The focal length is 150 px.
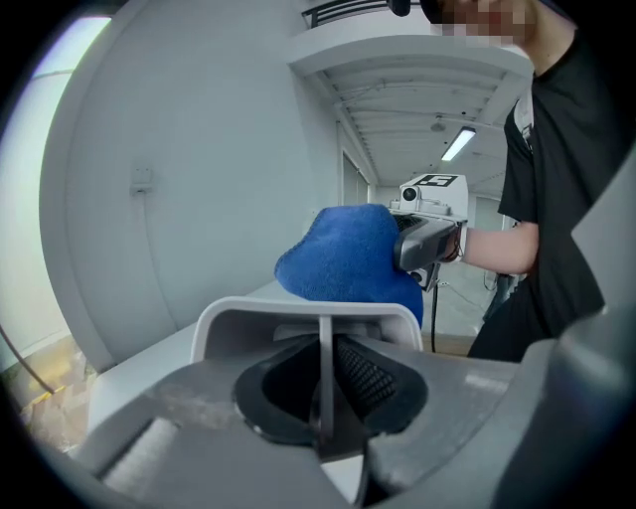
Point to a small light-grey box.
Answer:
[239, 313]

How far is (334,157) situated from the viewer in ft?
5.341

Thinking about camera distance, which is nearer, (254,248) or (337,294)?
(337,294)

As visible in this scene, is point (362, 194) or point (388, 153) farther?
point (362, 194)

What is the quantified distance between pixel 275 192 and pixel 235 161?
31.8 cm

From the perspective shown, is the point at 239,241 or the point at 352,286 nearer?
the point at 352,286

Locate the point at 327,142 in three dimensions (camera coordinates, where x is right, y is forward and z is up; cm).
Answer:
(4.8, 141.4, 128.9)

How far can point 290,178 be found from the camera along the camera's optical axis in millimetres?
975

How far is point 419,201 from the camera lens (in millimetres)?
171

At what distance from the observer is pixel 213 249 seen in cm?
57.0

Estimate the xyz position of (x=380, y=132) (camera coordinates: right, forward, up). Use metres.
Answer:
(0.972, 2.023, 2.163)

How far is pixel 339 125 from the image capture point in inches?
63.75

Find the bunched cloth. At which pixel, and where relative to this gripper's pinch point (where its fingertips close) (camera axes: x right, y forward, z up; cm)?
(343, 263), offset (0.4, -2.1, 5.1)

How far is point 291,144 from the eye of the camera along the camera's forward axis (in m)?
0.912

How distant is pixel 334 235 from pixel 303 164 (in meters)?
1.254

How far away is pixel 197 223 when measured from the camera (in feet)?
1.610

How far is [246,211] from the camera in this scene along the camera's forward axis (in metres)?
0.705

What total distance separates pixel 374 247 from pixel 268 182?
915 mm

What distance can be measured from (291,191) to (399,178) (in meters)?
4.460
